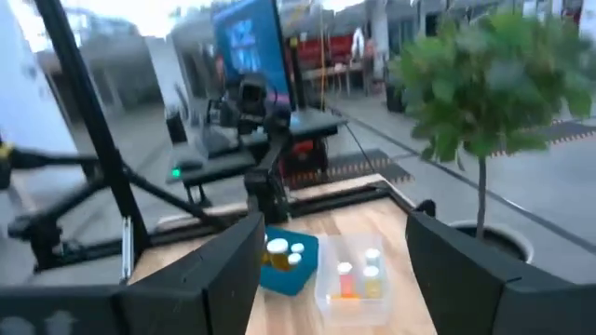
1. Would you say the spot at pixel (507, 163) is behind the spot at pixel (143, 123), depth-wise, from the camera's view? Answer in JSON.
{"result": false}
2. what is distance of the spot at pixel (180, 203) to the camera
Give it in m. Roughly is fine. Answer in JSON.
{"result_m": 0.9}
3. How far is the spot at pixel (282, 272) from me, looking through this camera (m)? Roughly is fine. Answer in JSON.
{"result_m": 0.6}
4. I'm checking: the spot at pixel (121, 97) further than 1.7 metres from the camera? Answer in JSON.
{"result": true}
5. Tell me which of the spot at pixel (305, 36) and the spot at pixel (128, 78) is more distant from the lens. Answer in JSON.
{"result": "spot at pixel (305, 36)"}
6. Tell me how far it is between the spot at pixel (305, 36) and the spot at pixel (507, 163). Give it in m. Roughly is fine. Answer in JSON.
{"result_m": 3.5}
